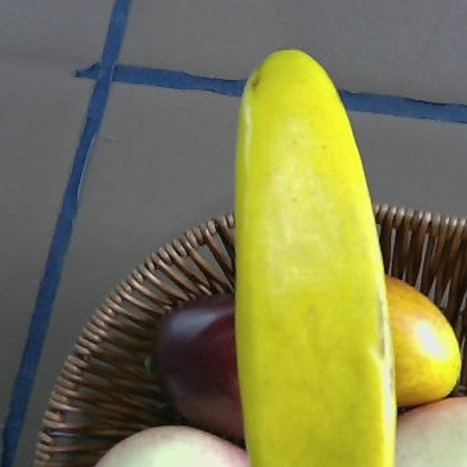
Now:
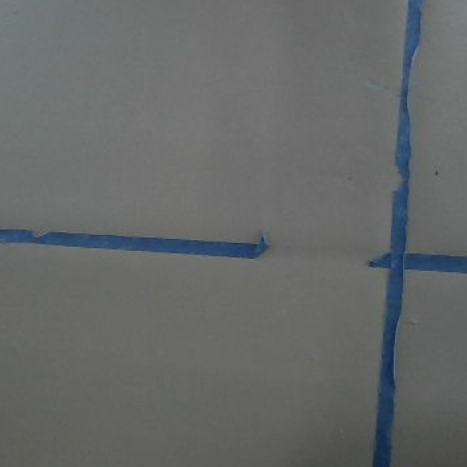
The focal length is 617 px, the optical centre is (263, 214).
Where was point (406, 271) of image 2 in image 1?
[112, 83]
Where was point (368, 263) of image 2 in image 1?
[75, 73]
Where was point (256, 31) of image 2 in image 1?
out of view
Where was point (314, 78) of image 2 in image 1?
out of view
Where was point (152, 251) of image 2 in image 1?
out of view
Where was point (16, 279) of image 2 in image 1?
out of view
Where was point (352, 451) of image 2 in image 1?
[18, 278]
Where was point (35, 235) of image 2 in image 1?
out of view
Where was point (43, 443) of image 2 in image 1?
out of view
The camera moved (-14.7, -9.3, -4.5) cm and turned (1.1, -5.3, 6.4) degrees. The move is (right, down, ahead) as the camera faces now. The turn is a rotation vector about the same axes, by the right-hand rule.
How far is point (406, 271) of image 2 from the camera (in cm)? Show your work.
Same point in image 1: (112, 83)
Lens distortion: small
With the camera's turn undone = (112, 83) rotated by (-1.1, 5.3, -6.4) degrees = (159, 112)
Disparity in x = 159 - 406 = -247 px
Pixels from centre = 159 - 263 = -104 px
Depth = (focal length · move right - pixels from centre · move ahead) / disparity = (617 · (-14.7) - (-104) · (-4.5)) / (-247) = (-9069.9 - 468) / (-247) = -9537.9 / (-247) = 38.6 cm
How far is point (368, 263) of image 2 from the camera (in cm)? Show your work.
Same point in image 1: (75, 73)
Lens distortion: small
With the camera's turn undone = (75, 73) rotated by (-1.1, 5.3, -6.4) degrees = (123, 107)
Disparity in x = 123 - 368 = -245 px
Pixels from centre = 123 - 263 = -140 px
Depth = (focal length · move right - pixels from centre · move ahead) / disparity = (617 · (-14.7) - (-140) · (-4.5)) / (-245) = (-9069.9 - 630) / (-245) = -9699.9 / (-245) = 39.6 cm
